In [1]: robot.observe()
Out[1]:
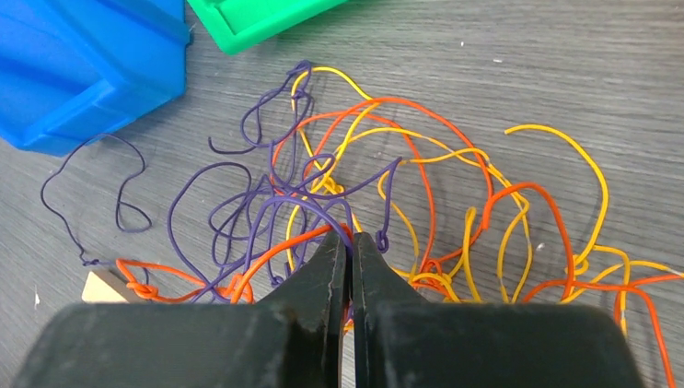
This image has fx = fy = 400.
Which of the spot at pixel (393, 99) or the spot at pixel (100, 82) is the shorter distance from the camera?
the spot at pixel (393, 99)
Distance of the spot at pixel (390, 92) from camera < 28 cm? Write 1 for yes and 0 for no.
1
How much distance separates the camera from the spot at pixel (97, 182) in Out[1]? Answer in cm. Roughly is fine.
37 cm
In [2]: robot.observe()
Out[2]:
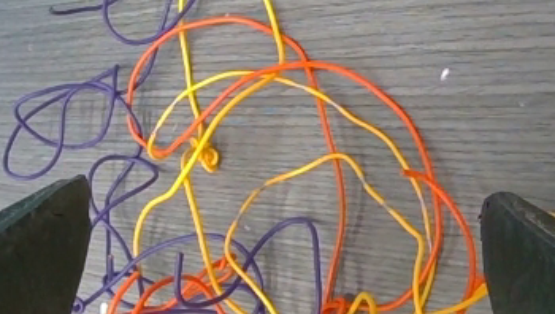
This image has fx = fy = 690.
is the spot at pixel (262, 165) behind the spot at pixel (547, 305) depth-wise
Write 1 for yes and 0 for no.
1
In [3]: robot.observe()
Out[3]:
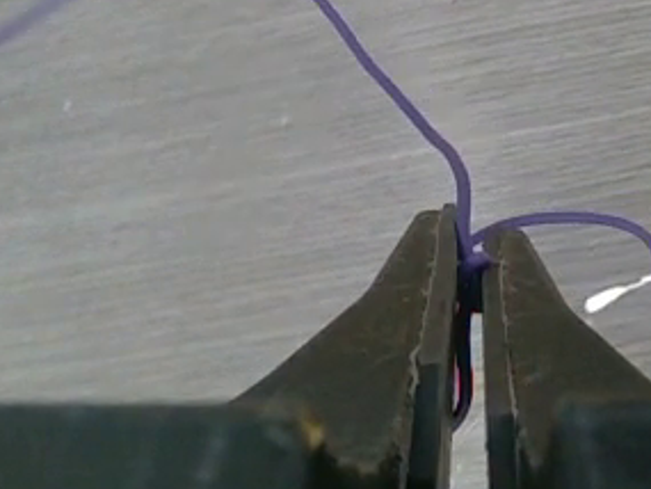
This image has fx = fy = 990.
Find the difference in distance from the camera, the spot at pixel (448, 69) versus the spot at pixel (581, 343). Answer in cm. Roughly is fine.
20 cm
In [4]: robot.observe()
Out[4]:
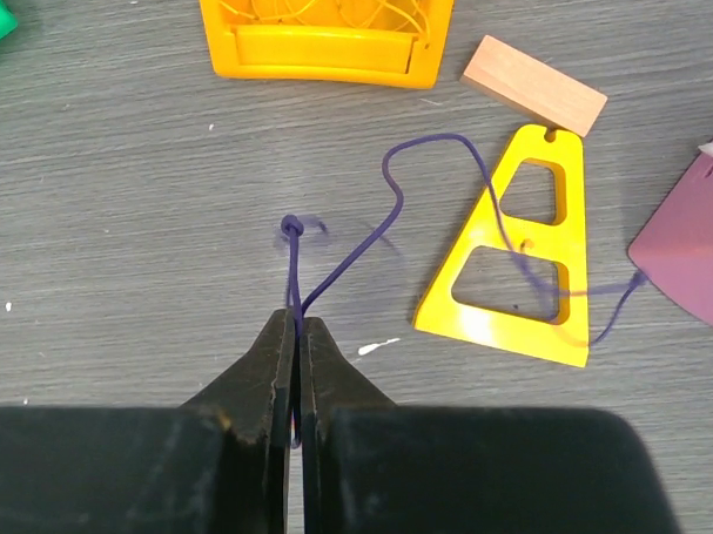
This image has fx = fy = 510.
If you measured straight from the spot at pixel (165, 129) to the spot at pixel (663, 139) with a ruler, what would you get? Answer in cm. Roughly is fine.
29 cm
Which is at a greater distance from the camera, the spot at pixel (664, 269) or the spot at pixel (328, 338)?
the spot at pixel (664, 269)
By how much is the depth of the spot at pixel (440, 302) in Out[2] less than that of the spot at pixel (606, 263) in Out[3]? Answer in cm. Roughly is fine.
7 cm
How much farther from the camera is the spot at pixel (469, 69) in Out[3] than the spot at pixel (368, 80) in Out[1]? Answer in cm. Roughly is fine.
6 cm
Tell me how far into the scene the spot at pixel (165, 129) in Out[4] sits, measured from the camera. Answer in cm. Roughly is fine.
30 cm
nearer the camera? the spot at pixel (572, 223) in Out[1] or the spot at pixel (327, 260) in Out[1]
the spot at pixel (327, 260) in Out[1]
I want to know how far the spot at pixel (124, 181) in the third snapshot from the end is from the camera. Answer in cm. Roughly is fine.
29 cm
